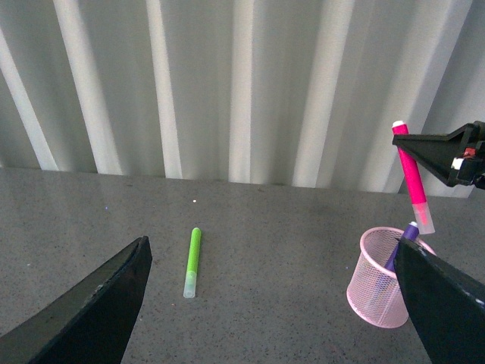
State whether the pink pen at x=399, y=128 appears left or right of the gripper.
Right.
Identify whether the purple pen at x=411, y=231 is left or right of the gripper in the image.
Right.
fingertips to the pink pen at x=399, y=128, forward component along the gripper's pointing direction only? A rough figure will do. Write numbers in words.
Two hundred twenty-nine millimetres.
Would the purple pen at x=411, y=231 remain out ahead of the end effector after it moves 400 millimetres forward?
No.
